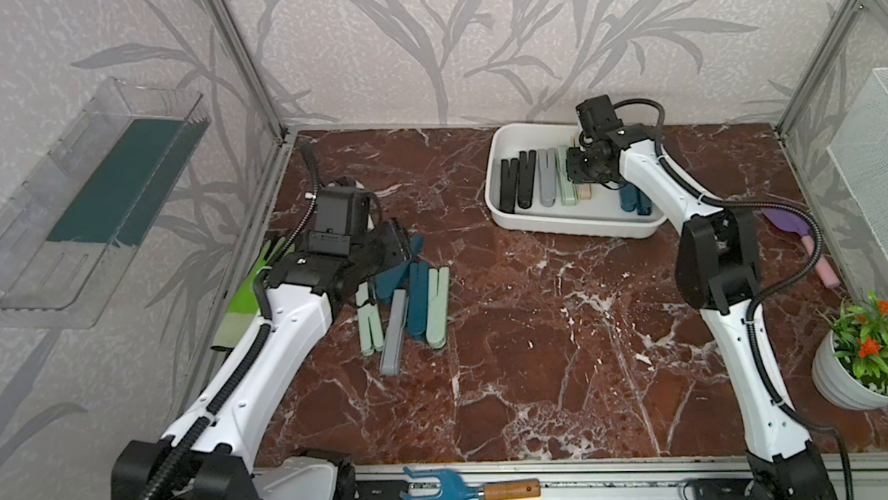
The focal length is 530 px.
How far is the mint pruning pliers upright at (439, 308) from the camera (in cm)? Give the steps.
Edges: (439, 270), (439, 347)
Physical size ≈ 13.8 cm
Size in pixels = 347 - 270 = 77 px
Distance from the camera = focal length × physical size / size in pixels = 530 × 13.8 / 77 = 95.0 cm
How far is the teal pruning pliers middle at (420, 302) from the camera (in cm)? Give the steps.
Edges: (420, 262), (420, 341)
Physical size ≈ 14.2 cm
Size in pixels = 341 - 262 = 79 px
Distance from the camera = focal length × physical size / size in pixels = 530 × 14.2 / 79 = 95.3 cm
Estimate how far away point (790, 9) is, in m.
1.050
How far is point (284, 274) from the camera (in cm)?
57.2
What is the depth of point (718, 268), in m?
0.670
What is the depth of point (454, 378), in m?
0.874
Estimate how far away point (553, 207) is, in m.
1.087
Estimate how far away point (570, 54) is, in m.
1.128
